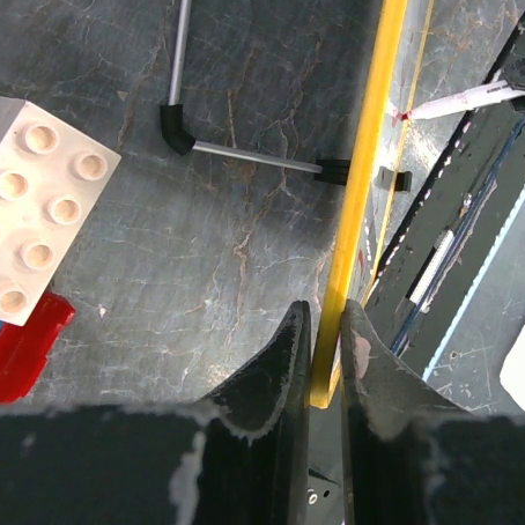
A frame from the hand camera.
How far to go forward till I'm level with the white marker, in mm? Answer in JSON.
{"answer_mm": 125}
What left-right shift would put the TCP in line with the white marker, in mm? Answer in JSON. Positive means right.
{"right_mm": 80}
